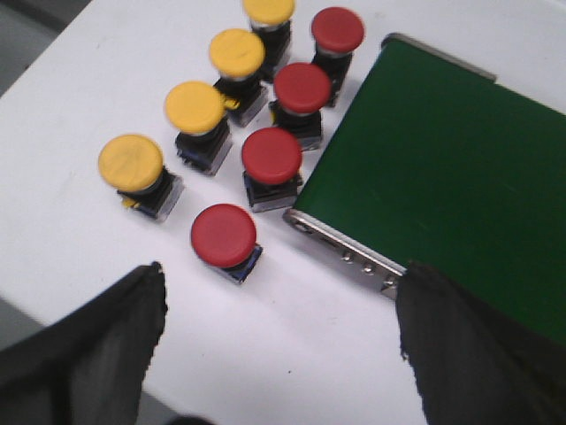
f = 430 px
Operator: If I drag the yellow button at pixel (130, 159) straight away from the red button at pixel (223, 232), which way does it move in the image, left or right?
a) right b) left
Robot: b
Operator: Cropping steadily from the left border, which object starts losing pixels first: the yellow button at pixel (130, 159) or the red button at pixel (223, 232)?
a) the red button b) the yellow button
Robot: b
